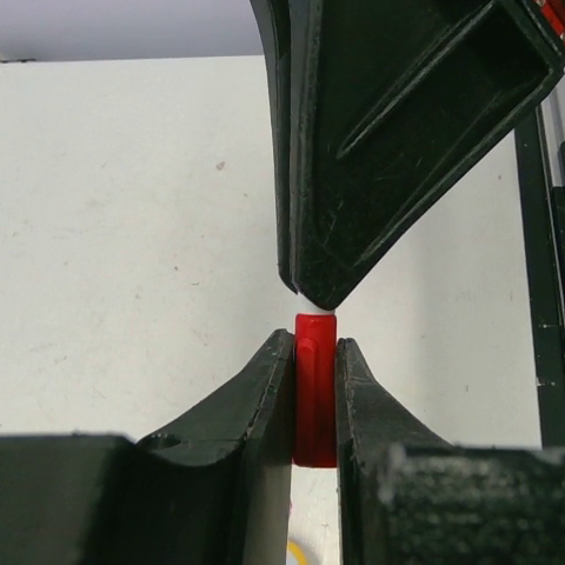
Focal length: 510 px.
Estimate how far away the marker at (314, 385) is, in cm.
12.7
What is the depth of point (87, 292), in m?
0.506
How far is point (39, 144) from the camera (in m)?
0.610
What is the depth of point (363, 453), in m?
0.067
